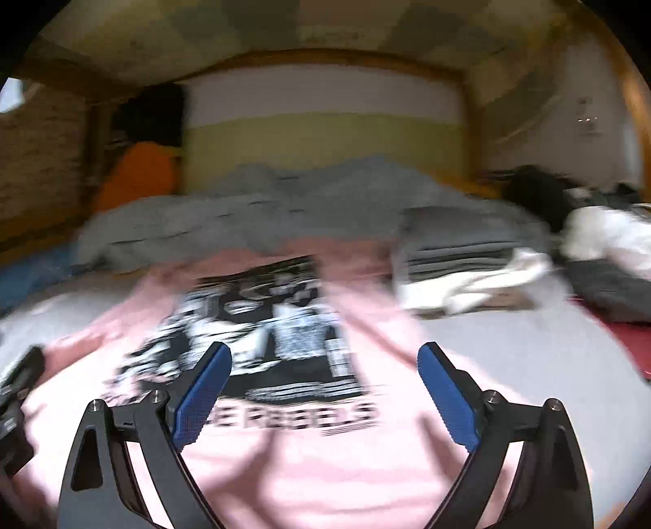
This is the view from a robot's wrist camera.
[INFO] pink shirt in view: yes
